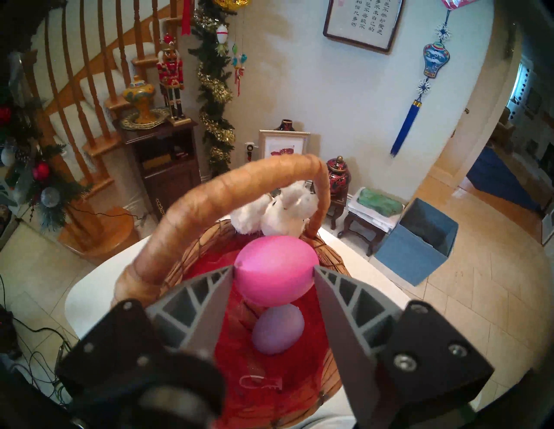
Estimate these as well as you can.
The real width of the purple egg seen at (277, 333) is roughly 5.2 cm.
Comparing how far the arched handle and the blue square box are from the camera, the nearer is the arched handle.
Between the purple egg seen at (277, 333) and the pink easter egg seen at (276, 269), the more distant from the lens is the purple egg.
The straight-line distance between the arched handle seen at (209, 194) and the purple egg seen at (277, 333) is 15.9 cm.
